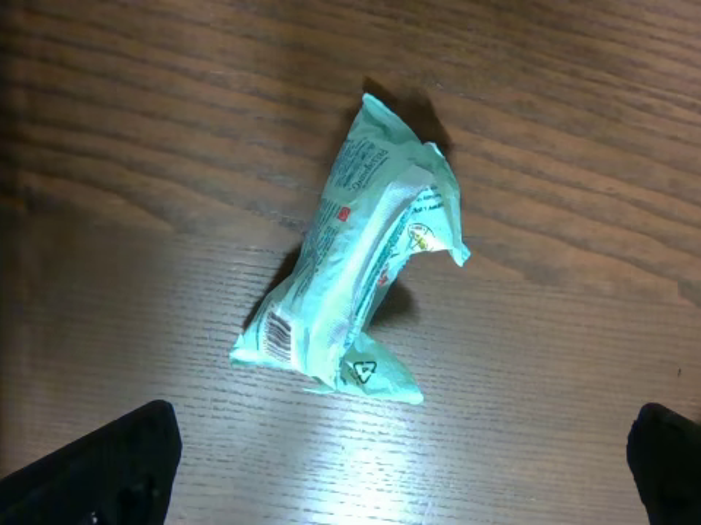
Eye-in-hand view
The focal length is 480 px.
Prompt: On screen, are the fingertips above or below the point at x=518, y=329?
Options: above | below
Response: below

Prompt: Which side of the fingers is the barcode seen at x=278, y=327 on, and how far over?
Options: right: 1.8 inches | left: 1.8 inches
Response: left: 1.8 inches

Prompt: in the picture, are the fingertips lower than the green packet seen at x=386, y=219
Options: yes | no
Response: yes

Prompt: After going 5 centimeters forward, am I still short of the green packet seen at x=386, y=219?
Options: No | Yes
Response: Yes

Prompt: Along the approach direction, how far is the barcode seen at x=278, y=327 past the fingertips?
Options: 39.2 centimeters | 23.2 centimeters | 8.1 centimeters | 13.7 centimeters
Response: 8.1 centimeters

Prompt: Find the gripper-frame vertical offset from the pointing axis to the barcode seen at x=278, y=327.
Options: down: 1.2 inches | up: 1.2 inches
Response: down: 1.2 inches

